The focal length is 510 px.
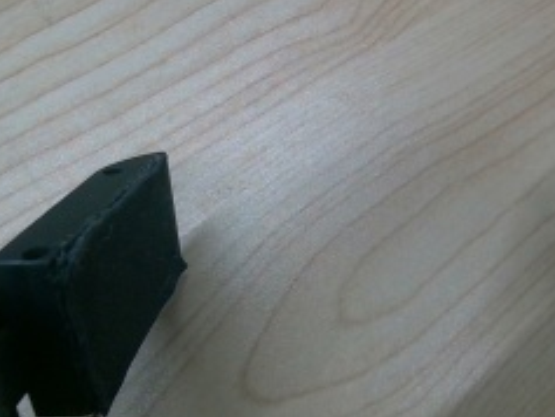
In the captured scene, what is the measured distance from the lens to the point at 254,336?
10.0cm

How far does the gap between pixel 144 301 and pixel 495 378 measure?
66 mm

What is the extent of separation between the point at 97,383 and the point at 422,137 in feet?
0.263

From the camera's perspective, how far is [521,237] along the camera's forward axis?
0.102m

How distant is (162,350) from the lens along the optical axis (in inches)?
3.98

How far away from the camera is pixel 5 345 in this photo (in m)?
0.068

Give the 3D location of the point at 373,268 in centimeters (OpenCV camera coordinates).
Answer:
(2.0, 1.2, 10.3)

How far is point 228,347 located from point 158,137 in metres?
0.050

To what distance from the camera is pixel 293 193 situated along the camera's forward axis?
0.110 m

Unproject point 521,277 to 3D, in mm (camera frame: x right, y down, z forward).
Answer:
(50, 14, 99)

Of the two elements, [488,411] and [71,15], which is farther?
[71,15]

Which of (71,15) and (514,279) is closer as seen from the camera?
(514,279)

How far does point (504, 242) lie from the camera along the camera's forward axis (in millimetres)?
102

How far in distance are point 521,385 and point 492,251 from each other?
0.027m

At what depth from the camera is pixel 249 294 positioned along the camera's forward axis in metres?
0.103

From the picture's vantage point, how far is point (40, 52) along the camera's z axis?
129 millimetres

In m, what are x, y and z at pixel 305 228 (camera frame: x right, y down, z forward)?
(0.006, 0.004, 0.107)

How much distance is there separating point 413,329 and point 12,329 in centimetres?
6.7

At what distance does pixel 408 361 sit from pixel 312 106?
6.0cm

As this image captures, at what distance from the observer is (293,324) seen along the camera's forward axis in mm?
100

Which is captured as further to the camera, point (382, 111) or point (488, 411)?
point (382, 111)
